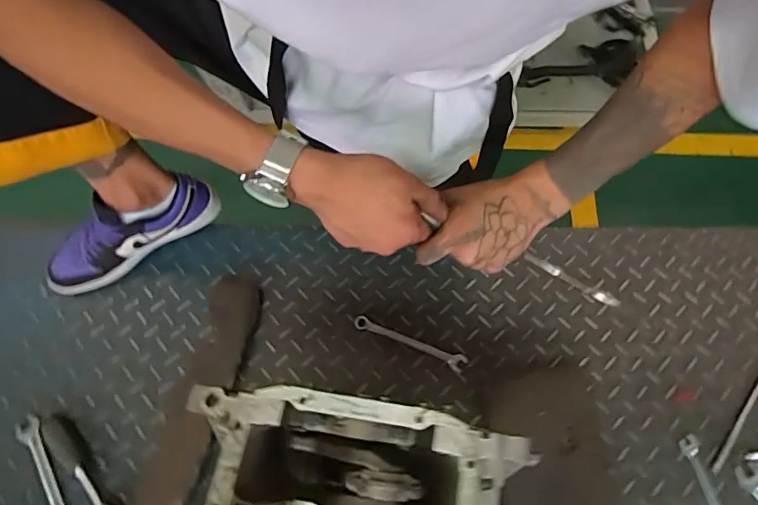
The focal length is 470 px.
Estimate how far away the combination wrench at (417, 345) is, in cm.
68.9
